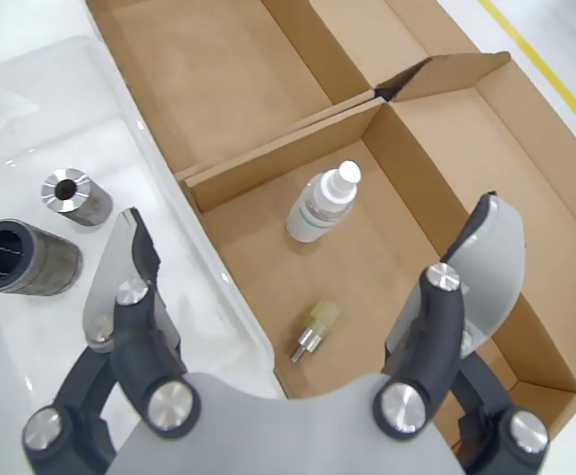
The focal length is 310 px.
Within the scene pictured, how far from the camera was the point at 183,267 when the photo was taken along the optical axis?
0.30m

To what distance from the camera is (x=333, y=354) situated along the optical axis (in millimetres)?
299

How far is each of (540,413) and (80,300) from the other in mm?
417

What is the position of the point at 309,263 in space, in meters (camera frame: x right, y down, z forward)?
(0.019, 0.026, 0.314)

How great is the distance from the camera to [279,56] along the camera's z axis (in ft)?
1.18

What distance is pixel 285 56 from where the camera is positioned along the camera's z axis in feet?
1.19

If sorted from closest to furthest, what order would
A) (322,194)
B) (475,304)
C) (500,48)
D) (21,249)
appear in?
(475,304) < (322,194) < (21,249) < (500,48)

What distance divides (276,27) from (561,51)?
1844 millimetres

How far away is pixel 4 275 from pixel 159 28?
0.31 meters

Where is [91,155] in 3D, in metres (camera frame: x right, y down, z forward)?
(-0.201, -0.083, 0.310)

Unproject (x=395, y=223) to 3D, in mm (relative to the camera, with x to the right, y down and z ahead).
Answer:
(115, -14, 335)

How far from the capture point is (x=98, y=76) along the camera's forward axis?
265mm

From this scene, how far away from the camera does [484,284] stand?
3.44 inches

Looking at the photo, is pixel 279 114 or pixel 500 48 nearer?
pixel 279 114

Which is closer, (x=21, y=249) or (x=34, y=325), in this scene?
(x=21, y=249)

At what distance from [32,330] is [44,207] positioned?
11.1cm

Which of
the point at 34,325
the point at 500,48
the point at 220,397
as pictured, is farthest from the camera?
the point at 500,48

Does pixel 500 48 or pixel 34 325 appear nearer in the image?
pixel 34 325

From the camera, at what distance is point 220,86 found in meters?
0.34

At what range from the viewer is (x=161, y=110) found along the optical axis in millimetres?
326

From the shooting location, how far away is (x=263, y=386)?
28.6cm

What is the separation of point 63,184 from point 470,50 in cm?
52.0

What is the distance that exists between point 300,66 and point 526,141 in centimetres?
31.5
